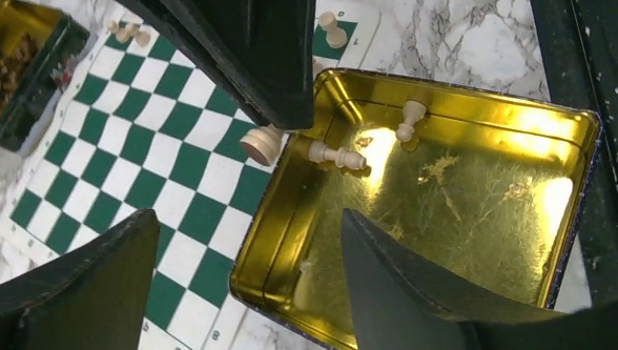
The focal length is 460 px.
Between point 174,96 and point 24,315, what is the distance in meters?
0.398

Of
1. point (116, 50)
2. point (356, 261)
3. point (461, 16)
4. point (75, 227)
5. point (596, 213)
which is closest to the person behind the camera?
point (356, 261)

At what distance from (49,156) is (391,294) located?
498mm

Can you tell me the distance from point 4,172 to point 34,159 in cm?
5.1

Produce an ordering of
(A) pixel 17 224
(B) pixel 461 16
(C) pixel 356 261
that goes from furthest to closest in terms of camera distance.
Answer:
(A) pixel 17 224 > (B) pixel 461 16 > (C) pixel 356 261

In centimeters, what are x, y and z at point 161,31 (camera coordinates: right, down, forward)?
(-5.6, -5.5, 16.7)

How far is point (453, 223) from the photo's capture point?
29.9 centimetres

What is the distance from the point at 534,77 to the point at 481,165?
0.240 feet

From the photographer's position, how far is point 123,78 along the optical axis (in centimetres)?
47.9

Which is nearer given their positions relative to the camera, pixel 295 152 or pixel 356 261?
pixel 356 261

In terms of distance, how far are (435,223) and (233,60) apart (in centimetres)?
19.7

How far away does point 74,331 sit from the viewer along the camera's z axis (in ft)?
0.264

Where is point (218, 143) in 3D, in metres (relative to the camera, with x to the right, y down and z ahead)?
(-0.081, -0.028, 0.397)

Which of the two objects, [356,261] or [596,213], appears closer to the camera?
[356,261]

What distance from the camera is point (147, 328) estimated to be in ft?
1.180

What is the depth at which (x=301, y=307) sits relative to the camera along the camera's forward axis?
12.50 inches

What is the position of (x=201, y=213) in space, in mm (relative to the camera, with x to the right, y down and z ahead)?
(-91, 33, 379)

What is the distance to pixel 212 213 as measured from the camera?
0.375 m

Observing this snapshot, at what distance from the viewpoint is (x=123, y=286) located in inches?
4.26

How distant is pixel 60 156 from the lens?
476 mm

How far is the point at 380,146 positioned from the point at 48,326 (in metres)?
0.285

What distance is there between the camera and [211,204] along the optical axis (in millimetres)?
378
